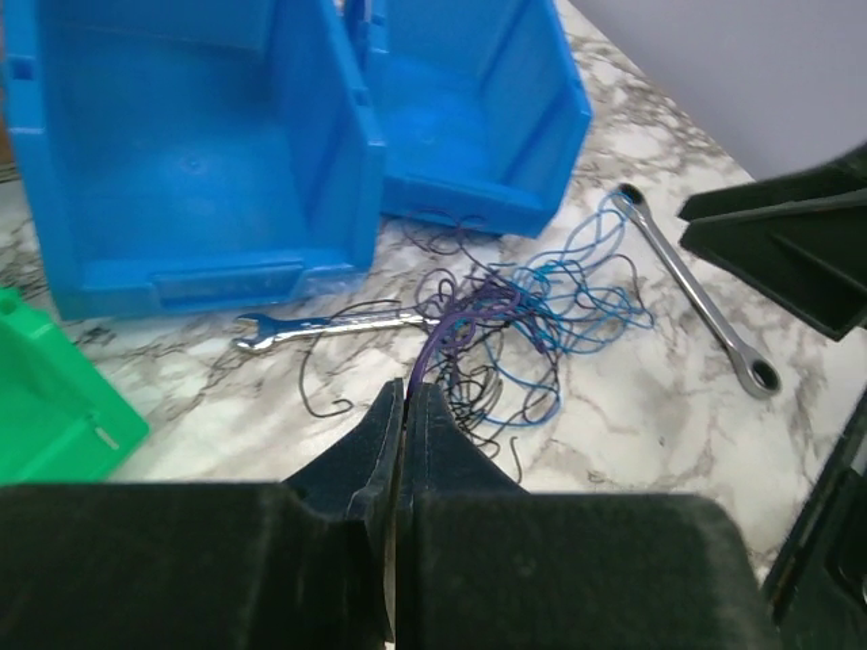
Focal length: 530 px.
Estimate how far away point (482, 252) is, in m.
0.41
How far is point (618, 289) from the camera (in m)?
0.44
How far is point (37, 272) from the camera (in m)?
0.28
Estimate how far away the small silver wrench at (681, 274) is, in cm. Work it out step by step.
Real size ≈ 22.4 cm
Edge pixels: (618, 190), (772, 395)
Apparent size = √((772 − 618)² + (395 − 190)²) = 256 px
Depth = focal length × real size ÷ apparent size = 530 × 22.4 ÷ 256 = 46.4 cm
